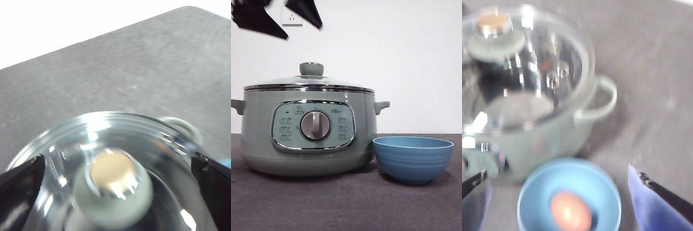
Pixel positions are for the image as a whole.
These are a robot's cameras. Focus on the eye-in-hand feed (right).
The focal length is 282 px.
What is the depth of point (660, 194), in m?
0.105
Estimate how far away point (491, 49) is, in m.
0.339
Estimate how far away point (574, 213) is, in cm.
34.3
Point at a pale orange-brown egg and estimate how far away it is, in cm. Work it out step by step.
Pixel: (570, 212)
Edge pixels: (557, 225), (584, 202)
Size in the image = sqrt((584 - 557)^2 + (225 - 202)^2) = 35 px
Real size ≈ 4.4 cm
Depth = focal length * real size / size in the image = 282 * 4.4 / 35 = 35.5 cm
